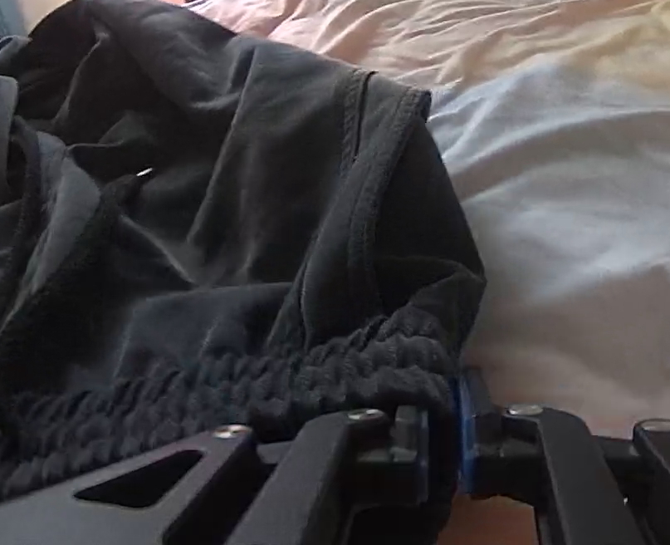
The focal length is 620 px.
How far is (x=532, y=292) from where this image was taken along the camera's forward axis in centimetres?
22.5

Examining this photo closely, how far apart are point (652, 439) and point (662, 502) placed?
0.012 metres

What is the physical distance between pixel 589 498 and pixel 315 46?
49.1 centimetres

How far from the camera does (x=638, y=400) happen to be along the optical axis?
18.2cm

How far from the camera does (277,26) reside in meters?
0.592

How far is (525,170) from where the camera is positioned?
0.289 m

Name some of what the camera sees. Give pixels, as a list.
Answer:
- trousers [134, 189]
- black drawstring [28, 224]

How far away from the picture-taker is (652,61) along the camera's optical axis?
1.229ft

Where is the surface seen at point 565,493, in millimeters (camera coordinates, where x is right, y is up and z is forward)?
(27, -27, 68)

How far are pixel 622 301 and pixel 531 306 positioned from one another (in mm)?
34

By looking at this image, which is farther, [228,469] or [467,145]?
[467,145]

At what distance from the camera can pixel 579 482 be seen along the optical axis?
0.071 metres

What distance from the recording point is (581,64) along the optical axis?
1.241 feet

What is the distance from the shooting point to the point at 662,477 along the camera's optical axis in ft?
0.234

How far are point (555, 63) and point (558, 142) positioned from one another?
0.377ft

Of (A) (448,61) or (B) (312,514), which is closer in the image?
(B) (312,514)

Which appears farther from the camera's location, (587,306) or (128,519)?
(587,306)

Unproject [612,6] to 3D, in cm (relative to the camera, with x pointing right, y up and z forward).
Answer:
(23.7, 23.5, 46.9)
